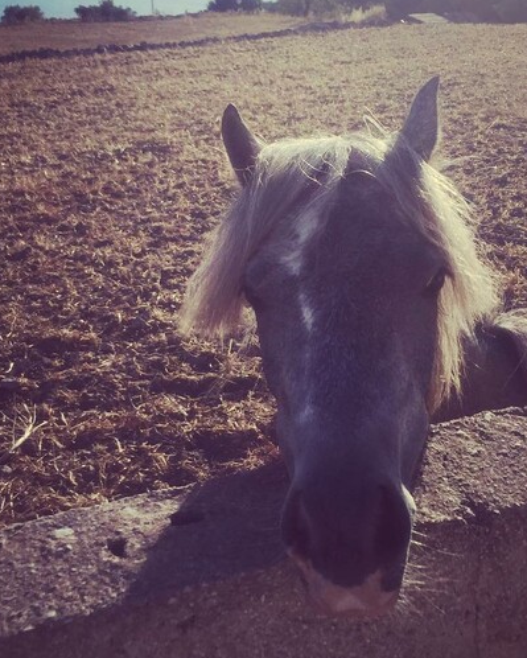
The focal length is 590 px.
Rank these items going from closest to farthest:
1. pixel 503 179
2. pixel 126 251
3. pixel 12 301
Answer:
pixel 12 301
pixel 126 251
pixel 503 179

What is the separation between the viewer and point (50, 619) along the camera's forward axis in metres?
1.37

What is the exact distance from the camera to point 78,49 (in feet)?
59.5

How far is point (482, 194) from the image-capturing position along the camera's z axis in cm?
617

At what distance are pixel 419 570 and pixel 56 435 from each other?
2.22m

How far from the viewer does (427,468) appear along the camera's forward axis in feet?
5.90

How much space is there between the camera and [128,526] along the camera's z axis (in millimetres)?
1677

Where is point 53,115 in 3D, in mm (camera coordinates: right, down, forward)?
(-3661, -3714, 10371)

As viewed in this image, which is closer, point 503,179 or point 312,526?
point 312,526

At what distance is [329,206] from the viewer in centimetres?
185

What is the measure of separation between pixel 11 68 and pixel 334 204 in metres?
16.4

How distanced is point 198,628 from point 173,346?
2.60 meters

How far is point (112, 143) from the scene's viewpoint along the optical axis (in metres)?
8.65

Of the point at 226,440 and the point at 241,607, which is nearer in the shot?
the point at 241,607

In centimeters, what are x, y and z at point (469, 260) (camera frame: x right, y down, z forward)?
(70, -23, 203)

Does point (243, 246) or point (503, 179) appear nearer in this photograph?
point (243, 246)

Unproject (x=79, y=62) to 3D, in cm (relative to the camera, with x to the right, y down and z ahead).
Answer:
(-496, -719, 1611)

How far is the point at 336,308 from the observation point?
1.62 meters

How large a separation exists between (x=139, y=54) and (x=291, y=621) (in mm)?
18828

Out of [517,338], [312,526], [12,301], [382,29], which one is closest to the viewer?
[312,526]

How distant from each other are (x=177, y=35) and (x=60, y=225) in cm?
1876

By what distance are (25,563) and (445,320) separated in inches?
60.4

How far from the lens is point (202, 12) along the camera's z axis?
33420 millimetres
